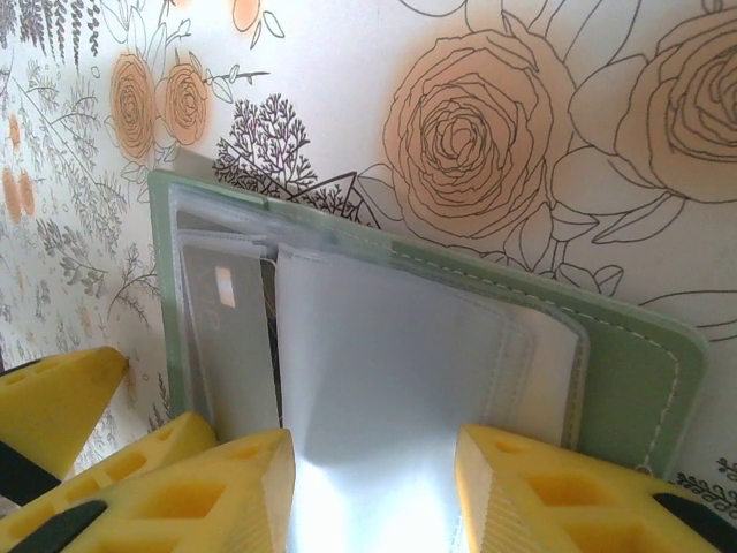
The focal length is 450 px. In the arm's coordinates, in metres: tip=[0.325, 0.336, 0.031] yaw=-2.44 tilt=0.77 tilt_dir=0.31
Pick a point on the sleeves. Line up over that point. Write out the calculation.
Sleeves: at (392, 357)
Going straight down, the gripper lands at: (407, 428)
Offset right in the picture ≈ -0.003 m
Offset up in the picture ≈ 0.017 m
Picture right, in the arm's axes = (cos(yaw), sin(yaw)) = (cos(-2.44), sin(-2.44)) = (-0.764, -0.645)
Picture up, in the arm's axes = (-sin(yaw), cos(yaw)) = (0.645, -0.764)
Move = offset right × picture right + offset up × picture up = -0.003 × (-0.764, -0.645) + 0.017 × (0.645, -0.764) = (0.013, -0.011) m
New position = tip + move = (0.325, 0.336) + (0.013, -0.011) = (0.338, 0.325) m
Distance to move = √(0.013² + (-0.011)²) = 0.017 m
Lined up already (within 0.02 m)? 0.017 < 0.02, so yes
